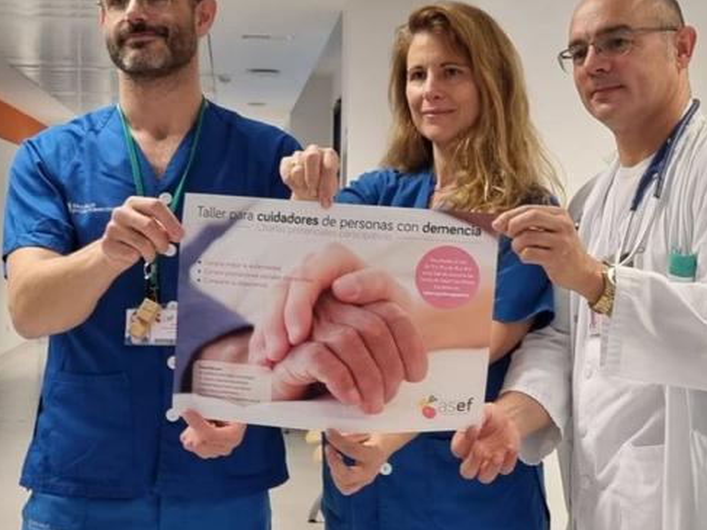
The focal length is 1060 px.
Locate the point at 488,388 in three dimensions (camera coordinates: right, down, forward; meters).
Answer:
(0.23, 0.21, 1.81)

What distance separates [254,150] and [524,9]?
1.53 metres

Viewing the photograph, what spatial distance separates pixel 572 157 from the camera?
3068mm

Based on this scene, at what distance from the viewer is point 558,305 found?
6.09 ft

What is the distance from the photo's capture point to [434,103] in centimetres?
183

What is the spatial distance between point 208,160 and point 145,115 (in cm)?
13

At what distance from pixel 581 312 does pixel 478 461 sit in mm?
377

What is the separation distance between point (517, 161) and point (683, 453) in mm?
540

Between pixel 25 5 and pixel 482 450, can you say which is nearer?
pixel 482 450

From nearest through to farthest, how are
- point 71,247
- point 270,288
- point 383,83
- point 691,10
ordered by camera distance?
point 270,288
point 71,247
point 691,10
point 383,83

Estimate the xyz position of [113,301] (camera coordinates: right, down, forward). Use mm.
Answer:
(-388, 59, 1692)

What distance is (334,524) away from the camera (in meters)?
1.83

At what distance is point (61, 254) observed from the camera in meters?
1.65

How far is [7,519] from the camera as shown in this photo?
5.05 m

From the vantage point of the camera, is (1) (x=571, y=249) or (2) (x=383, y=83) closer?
(1) (x=571, y=249)

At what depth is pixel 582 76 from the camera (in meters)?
1.83

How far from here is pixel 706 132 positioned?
5.77 feet

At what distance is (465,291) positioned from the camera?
1443mm

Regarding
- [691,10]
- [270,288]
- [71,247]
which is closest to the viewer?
[270,288]

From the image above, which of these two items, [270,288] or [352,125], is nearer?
[270,288]

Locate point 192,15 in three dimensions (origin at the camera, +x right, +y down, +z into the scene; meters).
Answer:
(-0.26, -0.41, 1.73)

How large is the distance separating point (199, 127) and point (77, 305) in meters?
0.42

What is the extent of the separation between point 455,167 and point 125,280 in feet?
1.96
